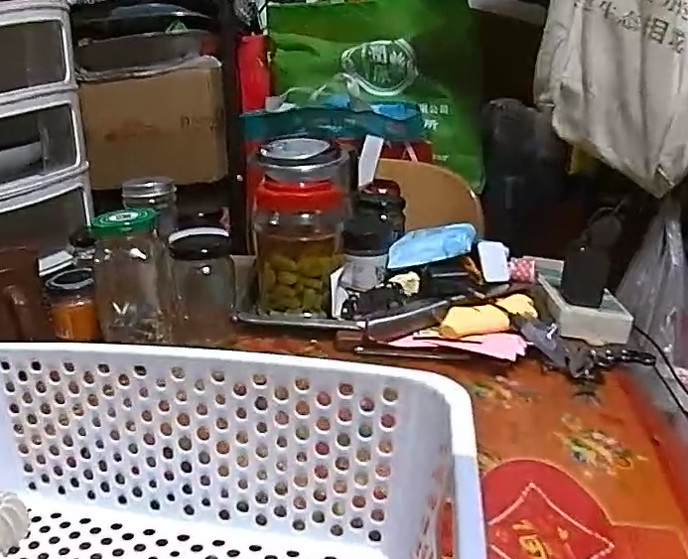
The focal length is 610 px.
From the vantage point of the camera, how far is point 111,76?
2.934 ft

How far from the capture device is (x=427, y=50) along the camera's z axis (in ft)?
3.189

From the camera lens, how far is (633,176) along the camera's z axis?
721 millimetres

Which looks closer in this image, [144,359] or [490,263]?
[144,359]

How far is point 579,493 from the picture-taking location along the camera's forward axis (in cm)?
39.2

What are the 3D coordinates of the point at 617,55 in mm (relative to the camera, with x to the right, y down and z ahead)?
(342, -298, 674)

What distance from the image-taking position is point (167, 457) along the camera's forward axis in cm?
32.4

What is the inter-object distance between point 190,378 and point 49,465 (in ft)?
0.390

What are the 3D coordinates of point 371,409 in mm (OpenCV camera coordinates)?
(14, 64, 300)

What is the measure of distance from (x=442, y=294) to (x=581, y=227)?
546 millimetres

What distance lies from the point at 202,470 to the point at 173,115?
72.6cm

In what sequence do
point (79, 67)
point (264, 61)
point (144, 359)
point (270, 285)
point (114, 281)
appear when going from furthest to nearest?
point (264, 61)
point (79, 67)
point (270, 285)
point (114, 281)
point (144, 359)

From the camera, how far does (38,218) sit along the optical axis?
58.9cm

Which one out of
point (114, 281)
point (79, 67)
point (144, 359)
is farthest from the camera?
point (79, 67)

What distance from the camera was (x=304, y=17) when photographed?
1007 millimetres

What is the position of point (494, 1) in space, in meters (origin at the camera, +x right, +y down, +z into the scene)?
(0.326, -0.590, 1.150)

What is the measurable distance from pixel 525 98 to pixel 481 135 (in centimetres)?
14.5

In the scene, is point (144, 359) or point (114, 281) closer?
point (144, 359)

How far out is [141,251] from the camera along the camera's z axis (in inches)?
19.82

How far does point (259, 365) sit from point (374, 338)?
0.897ft

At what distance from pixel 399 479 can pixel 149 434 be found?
5.62 inches

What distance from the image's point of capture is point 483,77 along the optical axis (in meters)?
1.078

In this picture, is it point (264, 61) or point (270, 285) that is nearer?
point (270, 285)
